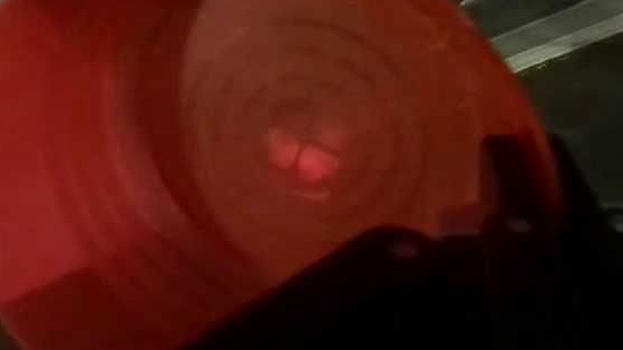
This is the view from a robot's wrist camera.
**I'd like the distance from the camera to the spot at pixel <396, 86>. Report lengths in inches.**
around 7.0 inches

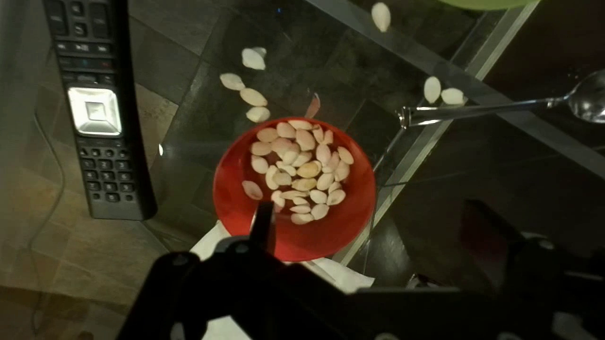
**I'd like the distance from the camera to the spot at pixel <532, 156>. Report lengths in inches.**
around 12.2 inches

